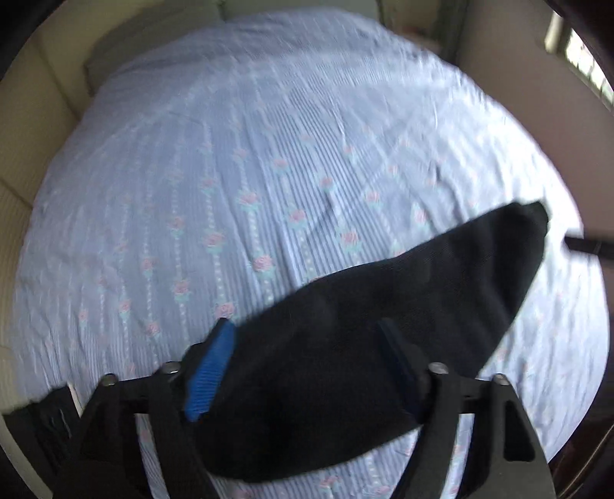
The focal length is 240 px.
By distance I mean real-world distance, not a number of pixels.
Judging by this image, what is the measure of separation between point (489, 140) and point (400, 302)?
1.335 feet

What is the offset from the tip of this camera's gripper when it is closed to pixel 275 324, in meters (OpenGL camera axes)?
(-0.026, -0.020, -0.069)

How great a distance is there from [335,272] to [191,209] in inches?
7.03

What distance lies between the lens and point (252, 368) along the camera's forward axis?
179 millimetres

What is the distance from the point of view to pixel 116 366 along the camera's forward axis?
0.596 ft

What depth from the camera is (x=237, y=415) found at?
15.8cm

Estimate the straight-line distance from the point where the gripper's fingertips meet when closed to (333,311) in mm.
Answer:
78

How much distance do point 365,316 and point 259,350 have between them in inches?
3.82

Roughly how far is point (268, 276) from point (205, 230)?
8.9 cm

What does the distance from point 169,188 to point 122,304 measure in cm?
15.8

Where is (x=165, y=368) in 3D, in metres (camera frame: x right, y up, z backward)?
(-0.048, -0.037, -0.065)

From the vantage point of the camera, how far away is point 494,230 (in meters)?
0.23

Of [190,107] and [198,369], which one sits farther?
[190,107]

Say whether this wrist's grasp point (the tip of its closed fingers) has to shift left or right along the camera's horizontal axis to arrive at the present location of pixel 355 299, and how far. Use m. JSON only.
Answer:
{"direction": "right", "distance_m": 0.045}

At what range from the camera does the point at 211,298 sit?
21.2 cm

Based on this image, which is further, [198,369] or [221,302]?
[221,302]

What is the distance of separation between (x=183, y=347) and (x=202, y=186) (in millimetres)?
187

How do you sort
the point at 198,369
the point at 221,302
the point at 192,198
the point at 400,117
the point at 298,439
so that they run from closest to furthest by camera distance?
the point at 198,369
the point at 298,439
the point at 221,302
the point at 192,198
the point at 400,117

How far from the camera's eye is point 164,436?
38mm

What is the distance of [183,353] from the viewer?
0.629 feet

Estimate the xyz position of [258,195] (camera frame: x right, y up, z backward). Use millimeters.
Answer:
(-53, 72, -254)

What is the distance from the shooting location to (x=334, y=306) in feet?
0.68

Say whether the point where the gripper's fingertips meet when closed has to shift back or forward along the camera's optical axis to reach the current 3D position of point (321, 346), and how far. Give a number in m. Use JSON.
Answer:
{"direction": "forward", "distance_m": 0.056}

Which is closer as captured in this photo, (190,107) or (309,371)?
(309,371)

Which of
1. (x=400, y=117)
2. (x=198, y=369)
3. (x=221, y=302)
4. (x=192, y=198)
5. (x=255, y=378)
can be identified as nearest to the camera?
(x=198, y=369)

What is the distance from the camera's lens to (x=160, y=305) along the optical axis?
8.21 inches

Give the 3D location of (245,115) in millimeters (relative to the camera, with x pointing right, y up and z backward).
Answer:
(-96, 229, -314)
